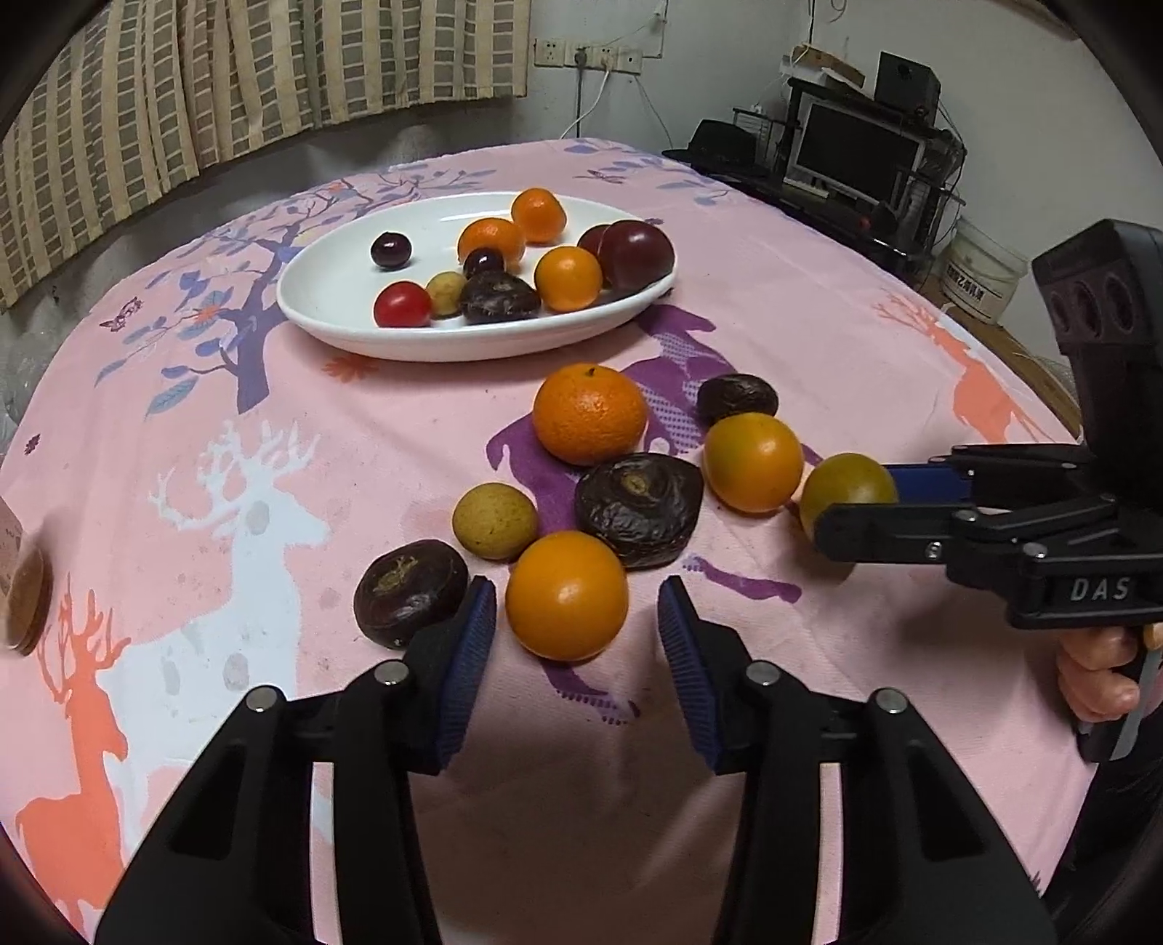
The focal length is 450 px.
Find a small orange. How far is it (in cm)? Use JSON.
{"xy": [565, 595], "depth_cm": 11.4}
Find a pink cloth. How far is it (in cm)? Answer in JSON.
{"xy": [835, 341], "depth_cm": 25.6}
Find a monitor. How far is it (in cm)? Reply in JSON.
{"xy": [858, 156], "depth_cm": 91.2}
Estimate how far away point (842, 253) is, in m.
0.370
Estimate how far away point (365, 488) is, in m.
0.163
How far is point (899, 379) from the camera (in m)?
0.234
